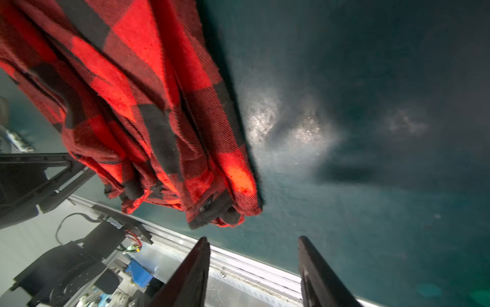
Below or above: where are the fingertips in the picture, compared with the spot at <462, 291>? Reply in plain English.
In the picture, the fingertips are above the spot at <462, 291>.
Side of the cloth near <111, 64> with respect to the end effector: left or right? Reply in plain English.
Relative to the end effector, the cloth near <111, 64> falls on the left.
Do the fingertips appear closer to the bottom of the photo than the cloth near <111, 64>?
Yes.
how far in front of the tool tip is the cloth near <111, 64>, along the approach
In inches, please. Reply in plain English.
The approach depth from the fingertips to the cloth near <111, 64> is about 2.0 in.
